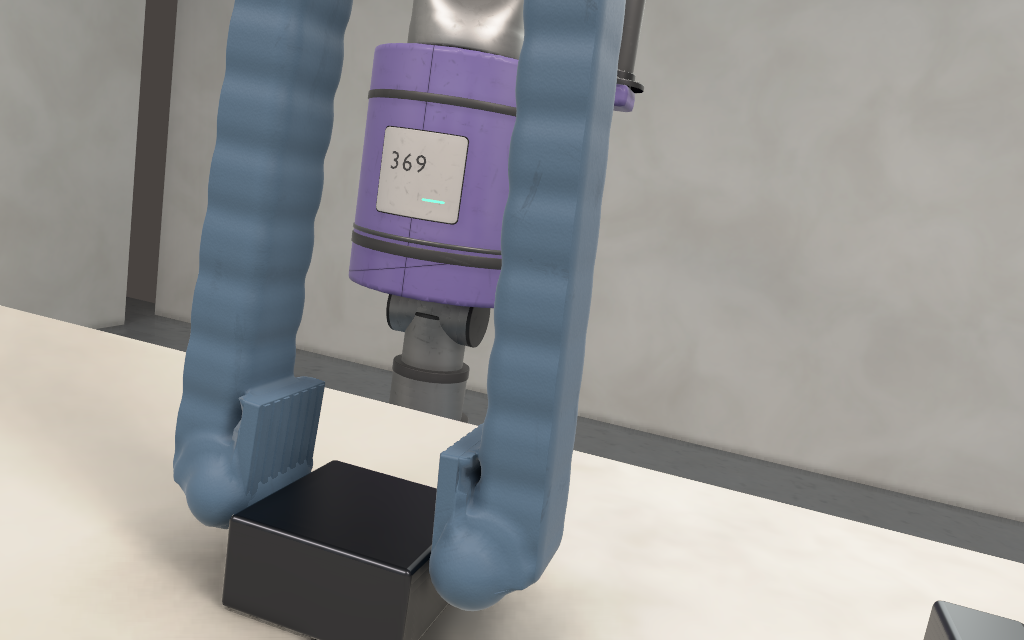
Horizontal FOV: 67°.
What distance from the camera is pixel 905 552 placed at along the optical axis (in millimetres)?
356

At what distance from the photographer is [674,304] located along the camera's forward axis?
3.155m

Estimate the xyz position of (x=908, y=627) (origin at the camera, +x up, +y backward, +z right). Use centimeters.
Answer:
(-11.5, -28.7, 14.8)

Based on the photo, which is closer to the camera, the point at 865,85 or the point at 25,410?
the point at 25,410

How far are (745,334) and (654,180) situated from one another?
0.720 metres

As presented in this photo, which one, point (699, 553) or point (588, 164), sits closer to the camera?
point (588, 164)

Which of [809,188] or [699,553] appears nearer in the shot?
[699,553]

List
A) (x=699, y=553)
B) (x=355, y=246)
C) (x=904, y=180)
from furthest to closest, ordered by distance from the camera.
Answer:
1. (x=904, y=180)
2. (x=355, y=246)
3. (x=699, y=553)

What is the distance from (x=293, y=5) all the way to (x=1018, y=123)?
316.4cm

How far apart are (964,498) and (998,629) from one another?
3.231m

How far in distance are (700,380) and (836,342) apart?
540 millimetres

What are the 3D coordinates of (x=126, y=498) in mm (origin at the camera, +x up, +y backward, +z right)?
(-68, -292, -147)

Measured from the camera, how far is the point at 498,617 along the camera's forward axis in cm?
25.1

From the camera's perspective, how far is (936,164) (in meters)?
2.806

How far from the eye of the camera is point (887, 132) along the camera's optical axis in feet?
9.326

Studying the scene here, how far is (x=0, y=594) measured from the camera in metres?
0.223

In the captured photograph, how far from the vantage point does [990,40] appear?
270.9cm

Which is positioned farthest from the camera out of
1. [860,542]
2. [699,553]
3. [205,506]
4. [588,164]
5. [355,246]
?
[355,246]

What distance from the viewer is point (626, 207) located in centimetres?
316.8

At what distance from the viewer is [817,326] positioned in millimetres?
2997

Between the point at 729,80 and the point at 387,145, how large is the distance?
7.510 ft

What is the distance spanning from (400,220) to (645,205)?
2.226 m

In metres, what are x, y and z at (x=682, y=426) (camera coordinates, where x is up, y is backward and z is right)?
(-0.444, -3.206, 0.710)
